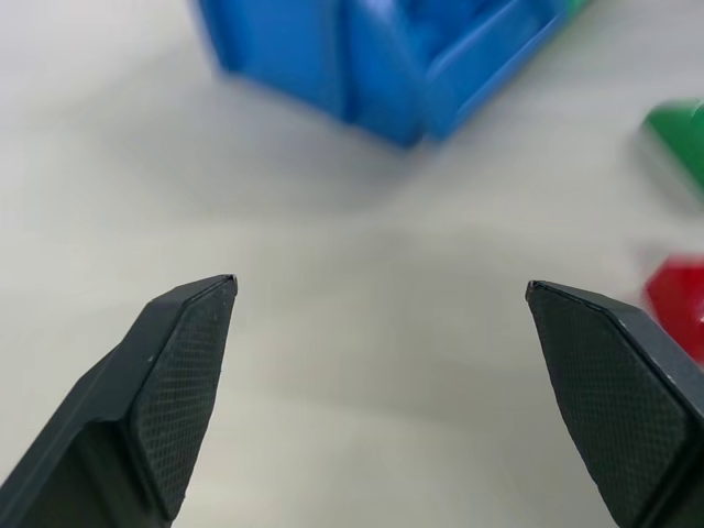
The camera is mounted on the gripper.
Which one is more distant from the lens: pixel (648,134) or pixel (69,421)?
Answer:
Pixel (648,134)
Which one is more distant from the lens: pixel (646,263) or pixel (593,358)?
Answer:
Pixel (646,263)
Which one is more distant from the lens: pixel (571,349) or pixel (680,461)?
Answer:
Pixel (571,349)
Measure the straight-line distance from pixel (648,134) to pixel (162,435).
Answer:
Approx. 233 mm
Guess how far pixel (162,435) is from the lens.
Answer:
Approx. 64 mm
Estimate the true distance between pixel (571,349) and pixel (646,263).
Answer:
Approx. 101 mm
